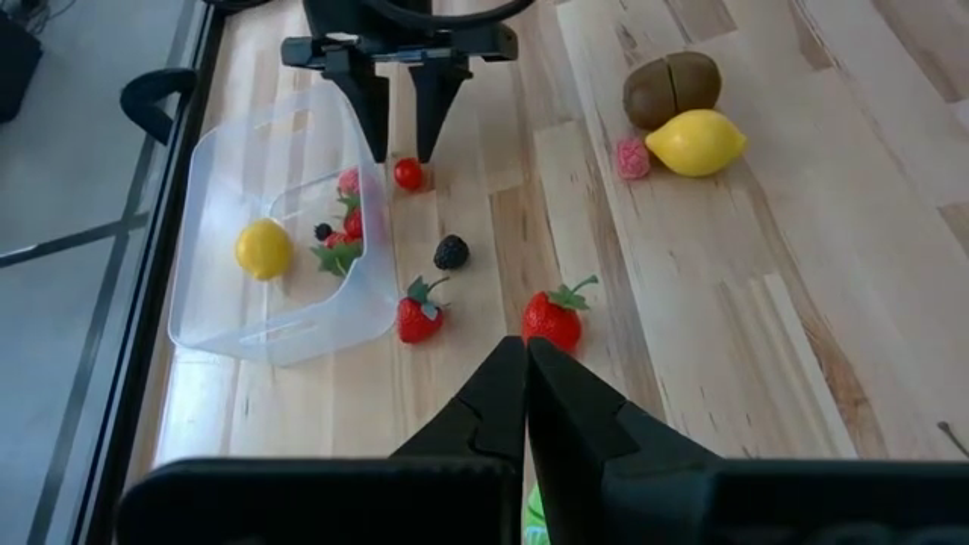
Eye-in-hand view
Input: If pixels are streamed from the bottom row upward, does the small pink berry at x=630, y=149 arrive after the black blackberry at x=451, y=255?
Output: yes
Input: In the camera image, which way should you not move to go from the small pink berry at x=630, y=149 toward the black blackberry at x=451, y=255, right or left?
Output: right
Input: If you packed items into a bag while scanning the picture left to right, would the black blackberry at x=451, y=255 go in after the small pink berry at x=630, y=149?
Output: no
